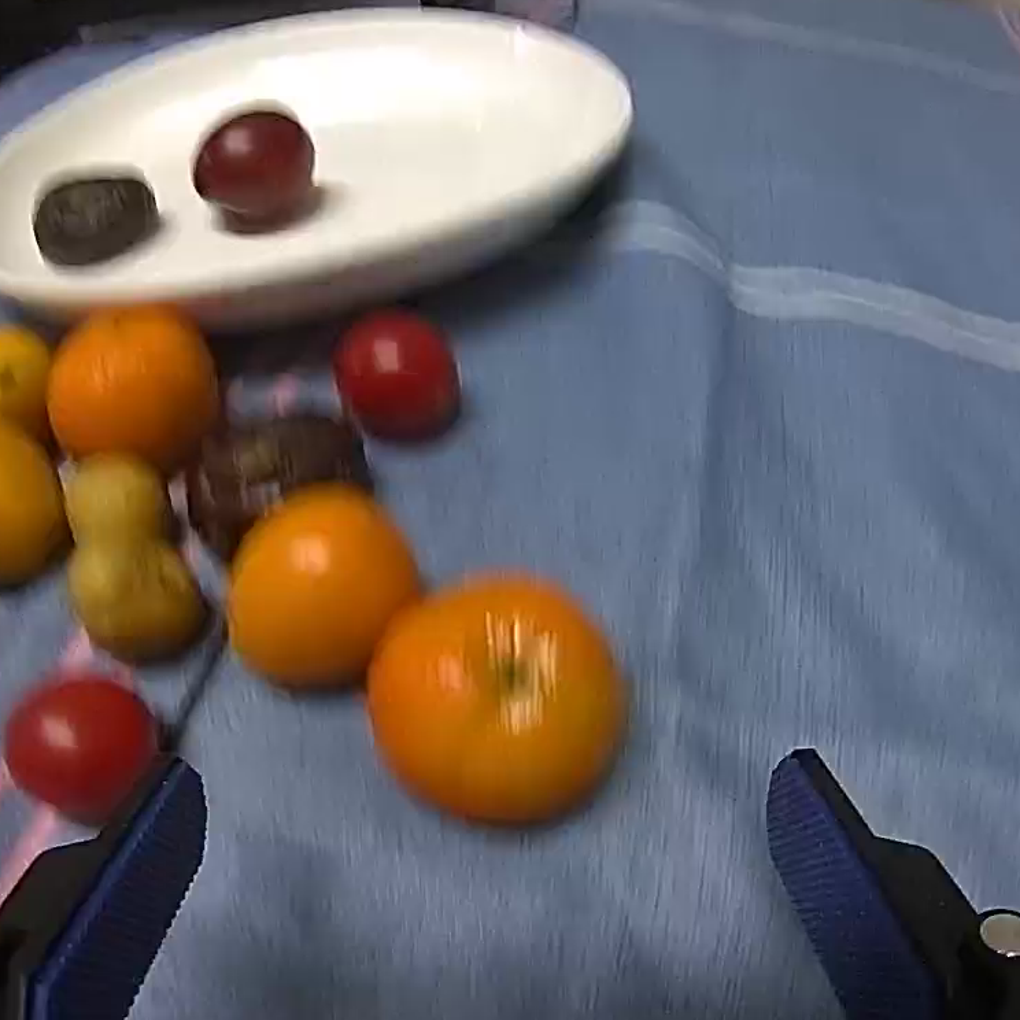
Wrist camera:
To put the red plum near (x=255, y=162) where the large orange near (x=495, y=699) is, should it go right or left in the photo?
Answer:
right
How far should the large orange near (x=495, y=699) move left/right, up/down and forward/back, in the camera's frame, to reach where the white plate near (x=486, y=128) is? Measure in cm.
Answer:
left 0.2, up 19.2, forward 18.4
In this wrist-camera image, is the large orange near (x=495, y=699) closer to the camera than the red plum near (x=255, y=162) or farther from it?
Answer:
closer
